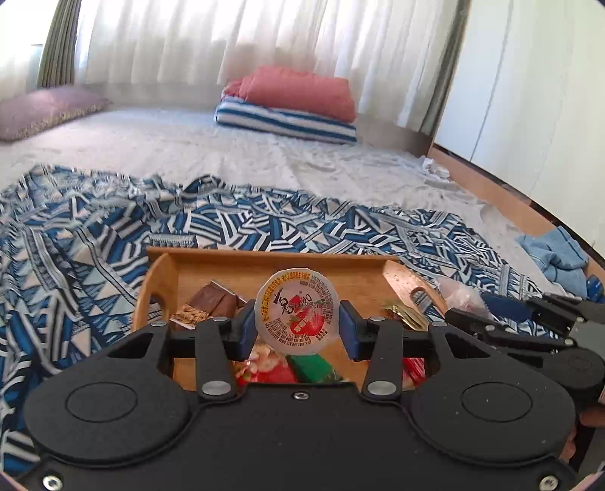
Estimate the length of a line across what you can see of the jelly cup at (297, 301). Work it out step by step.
True size ≈ 4.6 cm
Opposite edges: (297, 267), (297, 355)
Size in pixels = 355 − 267 = 88 px
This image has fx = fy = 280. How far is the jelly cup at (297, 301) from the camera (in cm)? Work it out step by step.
Distance = focal length × true size / size in pixels = 280 × 4.6 / 88 = 14.6 cm
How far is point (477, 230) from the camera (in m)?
0.718
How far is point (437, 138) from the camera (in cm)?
147.1
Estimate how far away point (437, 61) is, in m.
1.384
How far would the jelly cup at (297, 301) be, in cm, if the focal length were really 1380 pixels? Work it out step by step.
Distance = focal length × true size / size in pixels = 1380 × 4.6 / 88 = 72.1 cm
